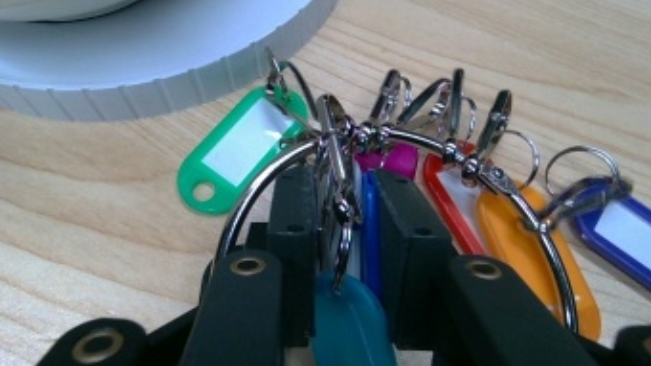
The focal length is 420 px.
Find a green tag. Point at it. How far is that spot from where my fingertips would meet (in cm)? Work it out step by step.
Where the fingertips would meet: pixel (340, 221), depth ≈ 11.2 cm
Green tag: pixel (238, 146), depth ≈ 12.6 cm
Ahead = object depth - fingertip depth = 12.6 - 11.2 = 1.4 cm
Right of the fingertips ≈ -3.0 cm
Down from the fingertips ≈ -2.2 cm
Distance = sqrt(ahead^2 + right^2 + down^2) = sqrt(1.4^2 + (-3.0)^2 + (-2.2)^2) = 4.0 cm
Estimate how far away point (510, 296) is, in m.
0.064
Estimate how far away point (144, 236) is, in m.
0.115
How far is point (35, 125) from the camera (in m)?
0.129
